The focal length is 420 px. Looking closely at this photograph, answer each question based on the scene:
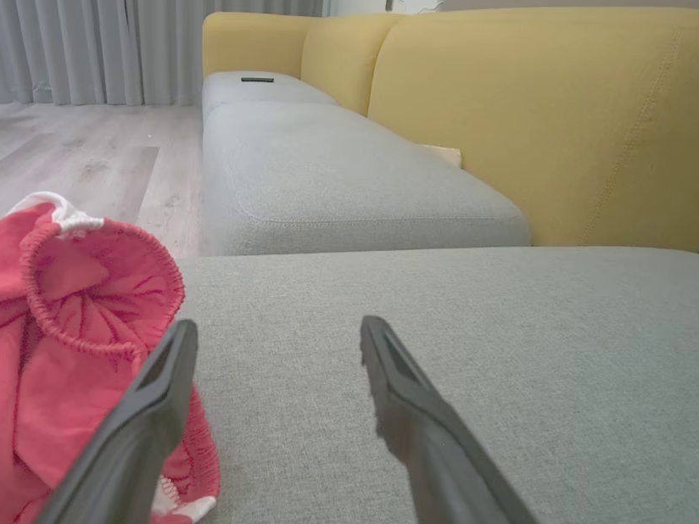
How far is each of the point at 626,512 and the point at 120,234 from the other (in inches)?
12.11

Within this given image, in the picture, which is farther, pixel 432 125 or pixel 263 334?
pixel 432 125

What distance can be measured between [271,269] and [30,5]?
12.366 ft

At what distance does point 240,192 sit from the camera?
0.729 m

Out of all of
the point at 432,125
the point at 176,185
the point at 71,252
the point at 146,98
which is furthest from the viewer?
the point at 146,98

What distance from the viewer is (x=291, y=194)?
2.324ft

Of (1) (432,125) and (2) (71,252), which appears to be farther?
(1) (432,125)

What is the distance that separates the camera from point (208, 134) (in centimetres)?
129.7

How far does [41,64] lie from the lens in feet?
9.632

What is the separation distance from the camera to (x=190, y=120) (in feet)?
9.471

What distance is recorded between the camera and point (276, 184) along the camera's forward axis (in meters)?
0.732

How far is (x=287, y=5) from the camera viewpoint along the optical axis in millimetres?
3389

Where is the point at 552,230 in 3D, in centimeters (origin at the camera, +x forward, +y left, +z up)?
(84.0, -37.0, 5.7)

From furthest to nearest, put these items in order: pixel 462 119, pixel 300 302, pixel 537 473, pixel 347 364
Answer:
pixel 462 119, pixel 300 302, pixel 347 364, pixel 537 473

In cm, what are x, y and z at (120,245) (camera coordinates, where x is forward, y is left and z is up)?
(18.8, 11.1, 0.9)

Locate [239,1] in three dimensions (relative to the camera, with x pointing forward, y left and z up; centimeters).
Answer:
(326.5, 86.0, 205.2)

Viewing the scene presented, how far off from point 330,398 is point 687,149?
2.508ft

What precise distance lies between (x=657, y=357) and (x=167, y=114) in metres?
3.337

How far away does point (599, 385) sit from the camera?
0.326m

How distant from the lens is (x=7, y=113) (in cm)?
262.2

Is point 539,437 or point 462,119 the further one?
point 462,119

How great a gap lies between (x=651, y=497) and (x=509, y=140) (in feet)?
2.666

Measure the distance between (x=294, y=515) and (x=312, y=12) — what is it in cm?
393.6
